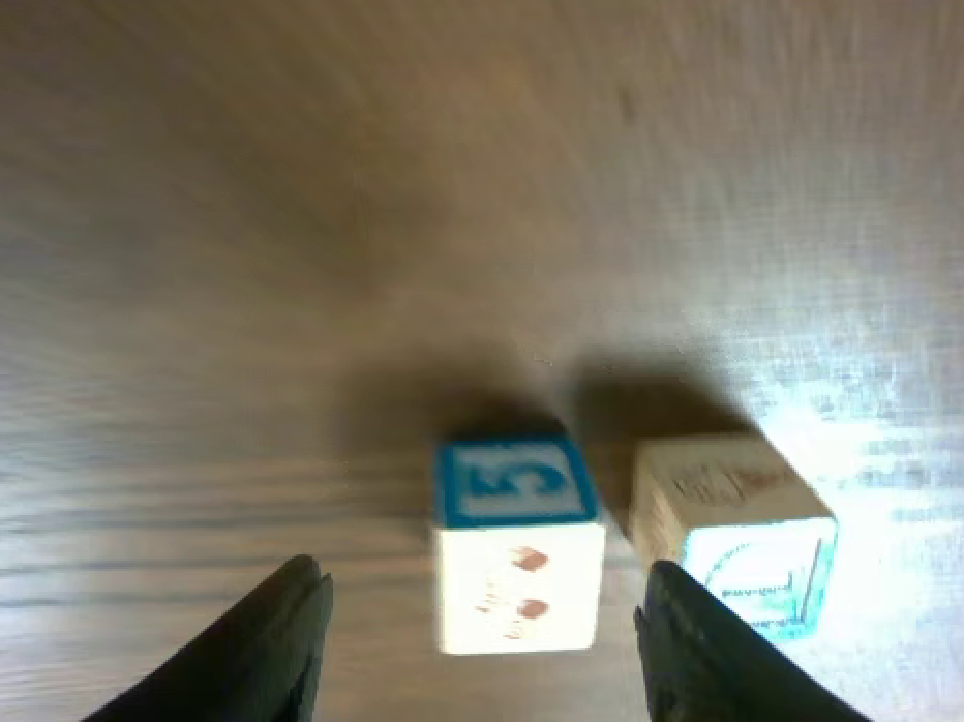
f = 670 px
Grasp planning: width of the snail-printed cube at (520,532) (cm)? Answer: 2.9cm
